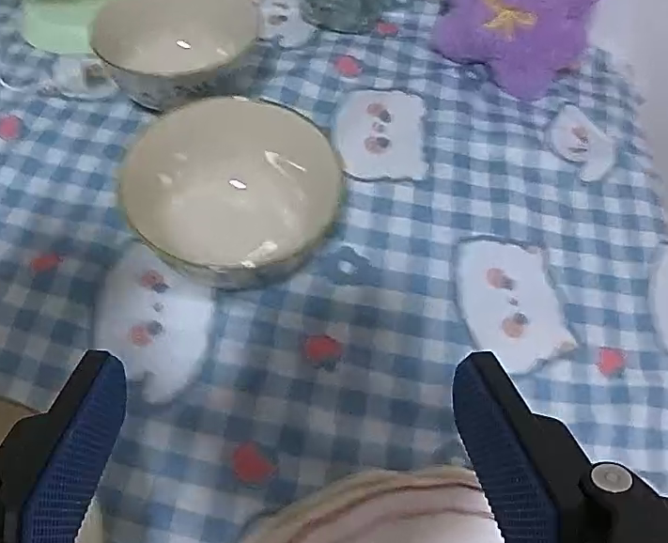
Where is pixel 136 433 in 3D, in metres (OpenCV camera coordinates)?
(-0.107, 0.092, 0.299)

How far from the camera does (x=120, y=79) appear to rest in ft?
1.203

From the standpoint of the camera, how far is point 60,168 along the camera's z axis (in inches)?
15.25

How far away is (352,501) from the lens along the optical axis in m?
0.240

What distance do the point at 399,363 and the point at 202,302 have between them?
0.123 metres

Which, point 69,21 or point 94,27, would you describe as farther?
point 69,21

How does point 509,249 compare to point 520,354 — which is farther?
point 509,249

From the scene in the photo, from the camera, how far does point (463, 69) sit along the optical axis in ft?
1.613

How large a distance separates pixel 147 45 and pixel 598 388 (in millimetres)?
414

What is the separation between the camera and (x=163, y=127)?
1.088 feet

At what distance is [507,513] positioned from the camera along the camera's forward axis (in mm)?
92

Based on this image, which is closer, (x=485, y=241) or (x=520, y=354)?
(x=520, y=354)

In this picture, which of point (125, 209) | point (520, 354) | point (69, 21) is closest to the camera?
point (125, 209)

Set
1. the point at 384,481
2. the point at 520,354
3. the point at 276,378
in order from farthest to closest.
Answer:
the point at 520,354, the point at 276,378, the point at 384,481

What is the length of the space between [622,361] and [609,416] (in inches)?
1.74

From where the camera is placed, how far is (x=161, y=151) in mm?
333

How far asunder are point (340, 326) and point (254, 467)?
100 millimetres

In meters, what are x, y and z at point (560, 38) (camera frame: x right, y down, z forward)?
(0.197, -0.193, 0.438)

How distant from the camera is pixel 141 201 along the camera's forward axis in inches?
12.45

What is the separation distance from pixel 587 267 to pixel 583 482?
0.350 m

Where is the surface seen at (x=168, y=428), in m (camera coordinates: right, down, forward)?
(-0.090, 0.088, 0.303)

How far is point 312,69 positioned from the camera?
46.7cm

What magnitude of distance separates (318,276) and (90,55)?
297mm
